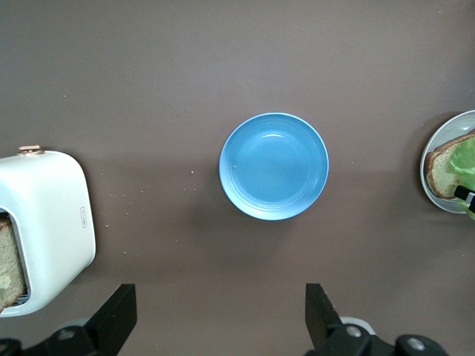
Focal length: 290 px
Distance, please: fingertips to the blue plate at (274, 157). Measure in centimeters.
Around 39 centimeters

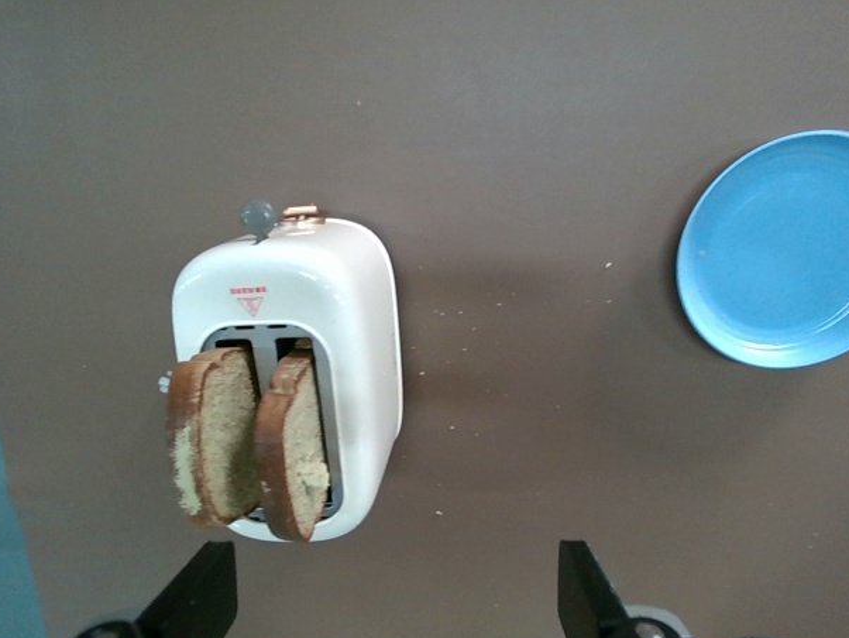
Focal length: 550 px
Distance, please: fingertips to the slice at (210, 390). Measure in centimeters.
Around 19 centimeters

